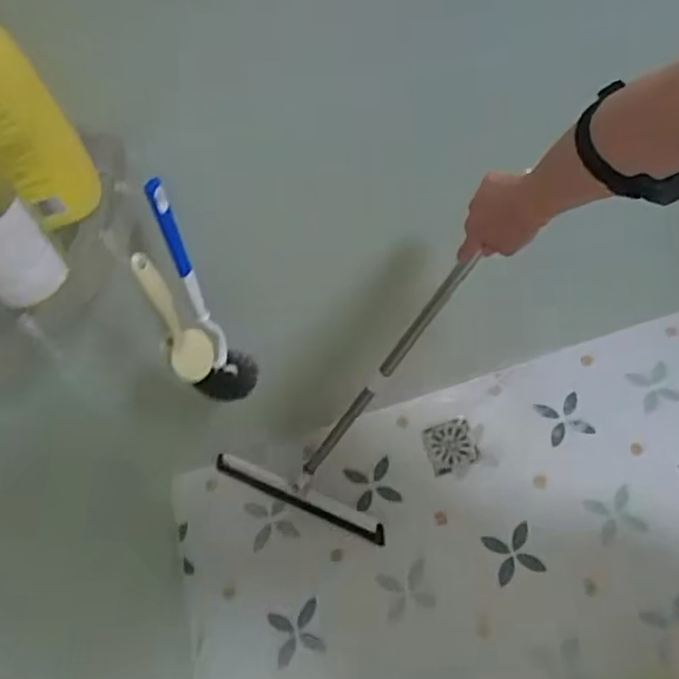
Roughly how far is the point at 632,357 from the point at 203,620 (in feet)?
3.099

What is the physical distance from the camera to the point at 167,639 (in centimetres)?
118.2

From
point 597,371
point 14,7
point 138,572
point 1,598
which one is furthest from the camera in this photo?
point 597,371

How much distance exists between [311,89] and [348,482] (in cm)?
84.7

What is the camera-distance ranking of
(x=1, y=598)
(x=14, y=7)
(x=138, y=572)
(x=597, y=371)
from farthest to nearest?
(x=597, y=371) > (x=138, y=572) > (x=1, y=598) > (x=14, y=7)

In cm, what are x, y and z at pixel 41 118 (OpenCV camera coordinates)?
(-24.4, -18.3, 55.0)

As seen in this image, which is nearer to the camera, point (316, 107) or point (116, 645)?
point (316, 107)

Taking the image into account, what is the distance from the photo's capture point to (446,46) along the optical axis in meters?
0.516

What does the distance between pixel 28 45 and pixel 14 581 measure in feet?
2.861

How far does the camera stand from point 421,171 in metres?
0.656

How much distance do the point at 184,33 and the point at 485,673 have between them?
3.369 ft

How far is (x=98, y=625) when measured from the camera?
3.766 ft

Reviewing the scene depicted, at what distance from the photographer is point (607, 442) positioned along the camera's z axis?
1.272m

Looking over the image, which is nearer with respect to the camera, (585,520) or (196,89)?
(196,89)

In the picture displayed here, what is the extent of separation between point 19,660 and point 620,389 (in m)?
1.132

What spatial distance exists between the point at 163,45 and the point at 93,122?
12.7 centimetres

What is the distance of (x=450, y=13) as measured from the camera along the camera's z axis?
480 mm

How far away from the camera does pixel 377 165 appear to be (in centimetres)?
65.0

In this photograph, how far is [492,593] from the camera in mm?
1159

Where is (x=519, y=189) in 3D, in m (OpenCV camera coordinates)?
(0.167, -0.140, 0.600)

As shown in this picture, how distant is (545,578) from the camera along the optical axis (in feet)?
3.789

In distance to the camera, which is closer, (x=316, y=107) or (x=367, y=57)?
(x=367, y=57)

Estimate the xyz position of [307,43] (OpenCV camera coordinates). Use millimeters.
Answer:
(-26, -237, 515)
